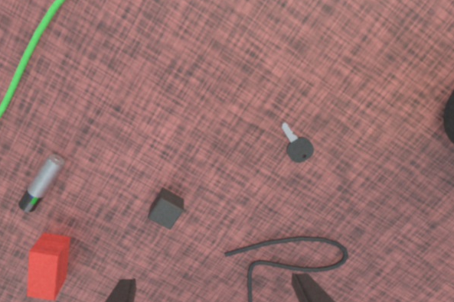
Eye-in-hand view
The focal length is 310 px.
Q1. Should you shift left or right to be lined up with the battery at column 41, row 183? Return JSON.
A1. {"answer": "left"}

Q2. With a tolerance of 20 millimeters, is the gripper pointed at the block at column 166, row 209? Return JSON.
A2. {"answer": false}

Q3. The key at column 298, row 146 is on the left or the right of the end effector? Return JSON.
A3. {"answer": "right"}

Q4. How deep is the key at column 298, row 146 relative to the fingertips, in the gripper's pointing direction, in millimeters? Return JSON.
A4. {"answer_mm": 169}

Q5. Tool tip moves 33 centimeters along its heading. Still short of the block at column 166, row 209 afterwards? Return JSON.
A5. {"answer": false}

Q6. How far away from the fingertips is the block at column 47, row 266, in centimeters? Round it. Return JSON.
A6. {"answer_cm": 24}

